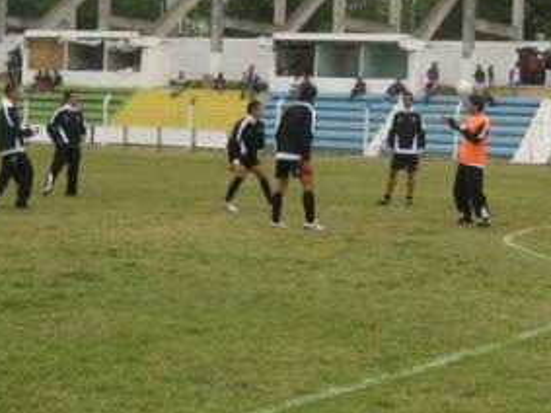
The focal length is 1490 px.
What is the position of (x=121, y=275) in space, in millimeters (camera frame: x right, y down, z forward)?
(-1289, 578, 12669)

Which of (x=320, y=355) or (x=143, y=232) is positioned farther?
(x=143, y=232)

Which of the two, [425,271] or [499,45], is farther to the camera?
[499,45]

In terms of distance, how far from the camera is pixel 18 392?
780 centimetres

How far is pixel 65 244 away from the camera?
15144 mm

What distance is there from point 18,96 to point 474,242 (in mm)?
6395

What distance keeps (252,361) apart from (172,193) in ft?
51.9

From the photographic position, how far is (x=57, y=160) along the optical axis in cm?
2262

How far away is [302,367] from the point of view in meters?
8.59

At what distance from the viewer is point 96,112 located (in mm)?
58226

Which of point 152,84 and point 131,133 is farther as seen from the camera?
point 152,84

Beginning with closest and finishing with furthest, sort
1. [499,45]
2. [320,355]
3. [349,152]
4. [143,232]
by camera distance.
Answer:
[320,355] → [143,232] → [349,152] → [499,45]

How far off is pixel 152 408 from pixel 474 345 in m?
2.70

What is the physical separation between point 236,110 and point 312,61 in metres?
5.31

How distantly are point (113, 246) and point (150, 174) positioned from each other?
16.0 m

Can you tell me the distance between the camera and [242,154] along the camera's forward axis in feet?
66.2

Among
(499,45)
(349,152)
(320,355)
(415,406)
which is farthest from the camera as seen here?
(499,45)

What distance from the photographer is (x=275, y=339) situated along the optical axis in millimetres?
9485

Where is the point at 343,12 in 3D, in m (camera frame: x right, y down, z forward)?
(2.77, -7.91, 60.46)

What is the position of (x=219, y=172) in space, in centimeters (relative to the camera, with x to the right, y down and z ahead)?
(-124, -75, 3287)

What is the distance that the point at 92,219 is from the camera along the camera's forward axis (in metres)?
18.4

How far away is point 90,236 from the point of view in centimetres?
1606

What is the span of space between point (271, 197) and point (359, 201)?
4916mm
